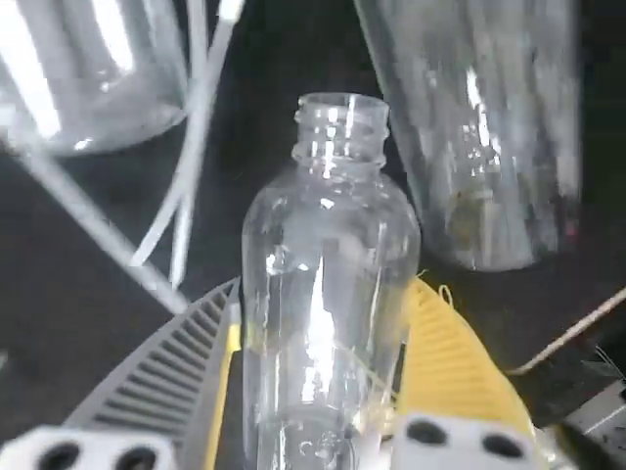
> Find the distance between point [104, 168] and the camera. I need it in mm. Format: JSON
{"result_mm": 144}
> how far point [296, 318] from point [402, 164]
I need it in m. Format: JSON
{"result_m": 0.066}
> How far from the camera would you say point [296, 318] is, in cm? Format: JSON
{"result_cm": 10.6}
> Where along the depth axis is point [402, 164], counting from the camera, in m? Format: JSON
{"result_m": 0.144}
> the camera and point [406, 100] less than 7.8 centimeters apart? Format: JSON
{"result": false}
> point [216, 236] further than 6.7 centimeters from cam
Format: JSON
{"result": true}
